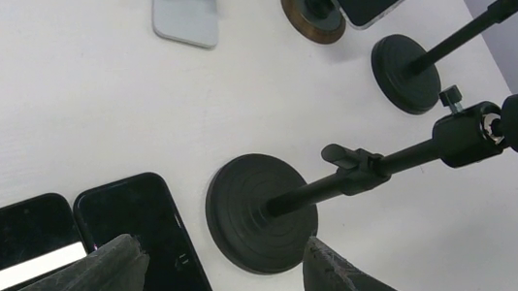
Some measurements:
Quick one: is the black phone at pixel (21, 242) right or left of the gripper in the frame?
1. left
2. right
1. left

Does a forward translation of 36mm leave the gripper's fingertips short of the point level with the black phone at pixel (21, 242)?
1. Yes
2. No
1. Yes

